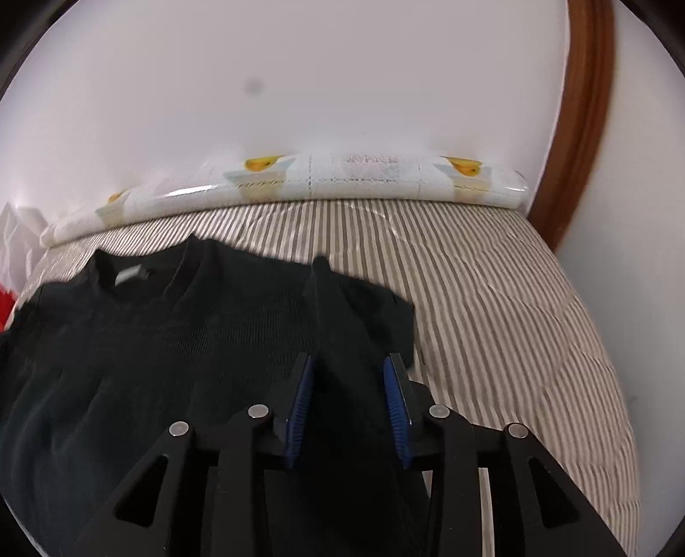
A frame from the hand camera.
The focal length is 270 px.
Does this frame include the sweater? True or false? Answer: true
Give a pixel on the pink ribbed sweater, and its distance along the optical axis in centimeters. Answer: This image doesn't seem to have a pink ribbed sweater in it.
